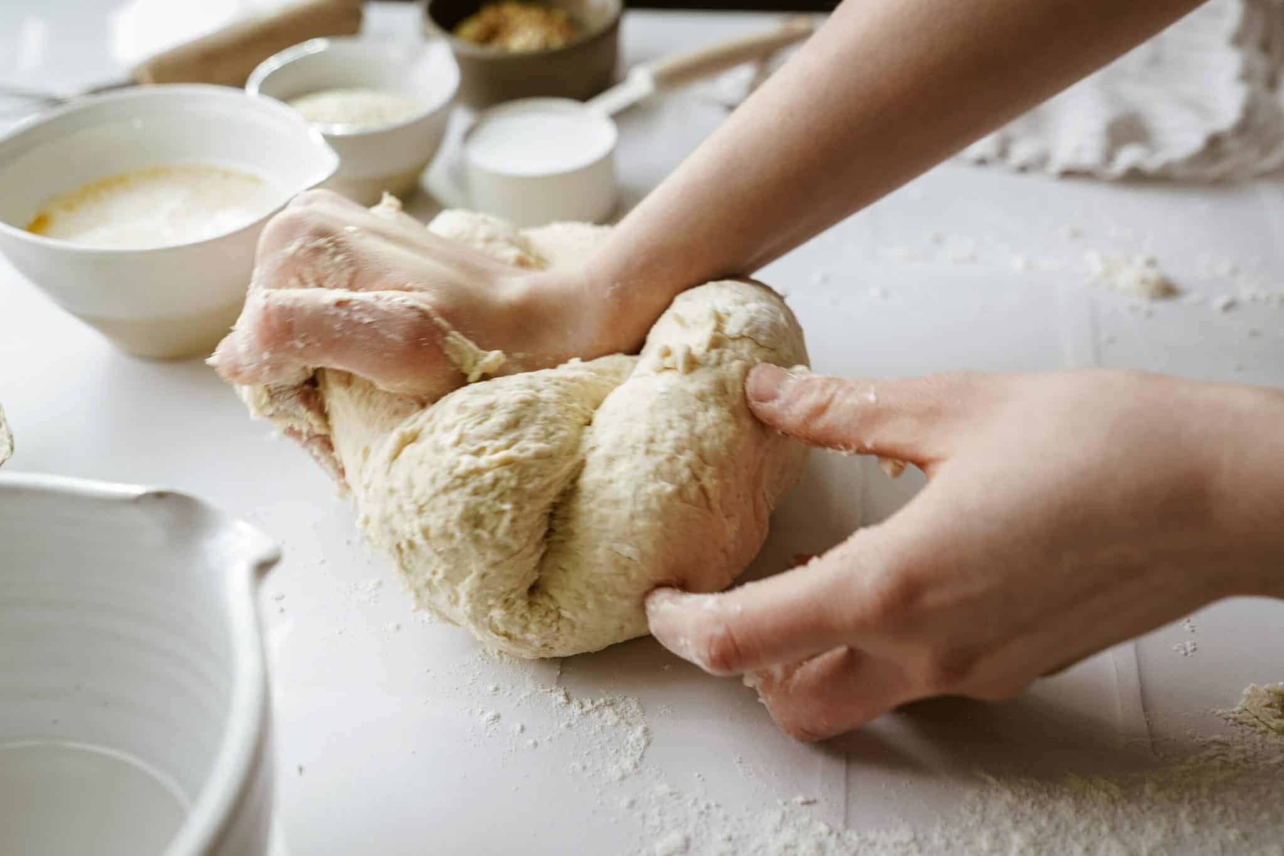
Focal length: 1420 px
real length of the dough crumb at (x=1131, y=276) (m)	0.044
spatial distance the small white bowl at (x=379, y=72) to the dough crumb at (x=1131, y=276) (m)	0.366
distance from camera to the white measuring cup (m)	0.663
